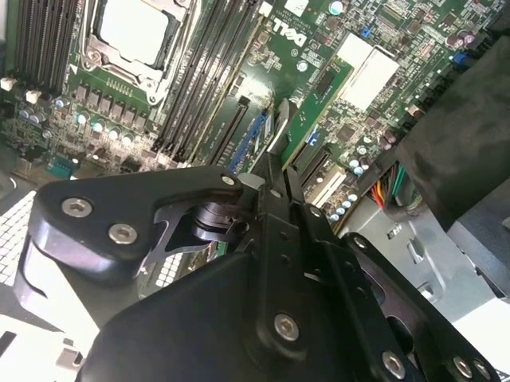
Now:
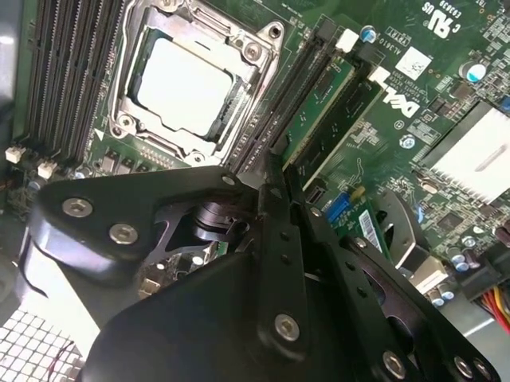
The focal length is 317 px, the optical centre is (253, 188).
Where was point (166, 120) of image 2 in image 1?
[123, 53]
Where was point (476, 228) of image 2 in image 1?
[365, 138]
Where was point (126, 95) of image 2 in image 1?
[92, 33]
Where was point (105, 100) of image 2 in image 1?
[77, 39]
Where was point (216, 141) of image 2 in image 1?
[162, 69]
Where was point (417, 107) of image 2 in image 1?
[305, 38]
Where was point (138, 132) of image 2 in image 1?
[103, 64]
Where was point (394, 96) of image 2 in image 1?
[287, 30]
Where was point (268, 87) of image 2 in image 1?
[196, 25]
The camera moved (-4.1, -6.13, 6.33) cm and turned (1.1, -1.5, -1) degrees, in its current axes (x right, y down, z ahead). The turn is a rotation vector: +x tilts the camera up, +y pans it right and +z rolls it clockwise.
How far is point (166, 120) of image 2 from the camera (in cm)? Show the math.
In image 1: (123, 53)
Lens distortion: small
With the camera's turn undone = (123, 53) rotated by (-1.1, 1.5, 1) degrees = (136, 59)
Parallax in y = 59 - 120 = -61 px
Pixels from centre = 59 - 188 = -129 px
Depth = (focal length * move down - pixels from centre * move ahead) / parallax = (317 * (-6.13) - (-129) * 6.33) / (-61) = (-1943.21 - (-816.57)) / (-61) = -1126.64 / (-61) = 18.5 cm
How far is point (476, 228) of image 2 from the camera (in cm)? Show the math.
In image 1: (365, 138)
Lens distortion: small
With the camera's turn undone = (365, 138) rotated by (-1.1, 1.5, 1) degrees = (375, 146)
Parallax in x = 375 - 476 = -101 px
Pixels from centre = 375 - 253 = 122 px
Depth = (focal length * move right - pixels from centre * move ahead) / parallax = (317 * (-4.1) - 122 * 6.33) / (-101) = (-1299.7 - 772.26) / (-101) = -2071.96 / (-101) = 20.5 cm
